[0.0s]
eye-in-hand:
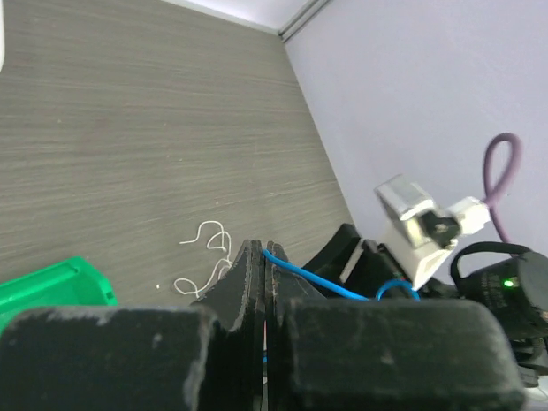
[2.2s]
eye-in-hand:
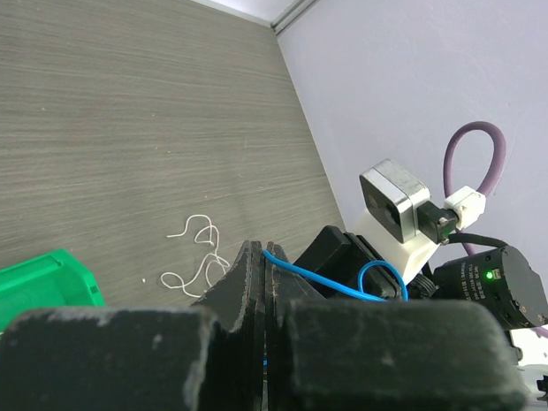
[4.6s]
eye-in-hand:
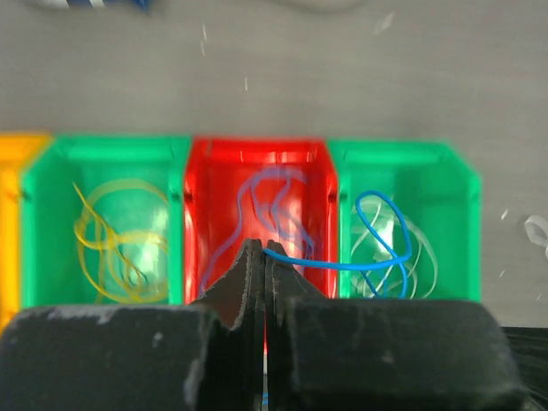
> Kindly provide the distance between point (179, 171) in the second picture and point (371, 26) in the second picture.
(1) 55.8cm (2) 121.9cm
1
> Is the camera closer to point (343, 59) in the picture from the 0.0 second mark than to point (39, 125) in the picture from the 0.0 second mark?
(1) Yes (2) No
2
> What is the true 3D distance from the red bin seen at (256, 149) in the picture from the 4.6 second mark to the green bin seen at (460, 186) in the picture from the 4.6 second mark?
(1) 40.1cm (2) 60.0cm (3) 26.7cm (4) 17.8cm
4
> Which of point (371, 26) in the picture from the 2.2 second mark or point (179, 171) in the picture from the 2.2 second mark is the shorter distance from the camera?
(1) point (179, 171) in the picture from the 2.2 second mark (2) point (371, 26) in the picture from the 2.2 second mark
1
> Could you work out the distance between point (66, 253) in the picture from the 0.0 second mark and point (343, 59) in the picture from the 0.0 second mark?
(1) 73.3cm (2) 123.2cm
1
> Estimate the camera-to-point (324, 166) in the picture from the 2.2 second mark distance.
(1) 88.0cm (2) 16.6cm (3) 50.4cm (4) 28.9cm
1
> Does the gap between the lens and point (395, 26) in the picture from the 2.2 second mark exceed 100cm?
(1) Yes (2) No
2
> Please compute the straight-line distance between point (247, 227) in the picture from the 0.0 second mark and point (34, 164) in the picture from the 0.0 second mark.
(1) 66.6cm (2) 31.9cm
2
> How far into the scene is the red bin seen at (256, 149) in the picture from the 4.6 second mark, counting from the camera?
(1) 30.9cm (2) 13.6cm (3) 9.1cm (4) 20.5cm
1
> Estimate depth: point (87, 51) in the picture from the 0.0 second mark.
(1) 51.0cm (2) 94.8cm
1
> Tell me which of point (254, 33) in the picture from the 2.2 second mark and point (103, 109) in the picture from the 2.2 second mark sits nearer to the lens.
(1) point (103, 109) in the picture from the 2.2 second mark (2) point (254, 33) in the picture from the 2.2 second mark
1
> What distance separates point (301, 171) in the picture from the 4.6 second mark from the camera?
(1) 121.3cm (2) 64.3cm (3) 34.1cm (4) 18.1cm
3
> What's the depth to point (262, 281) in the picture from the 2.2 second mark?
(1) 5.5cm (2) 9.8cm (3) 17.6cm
2
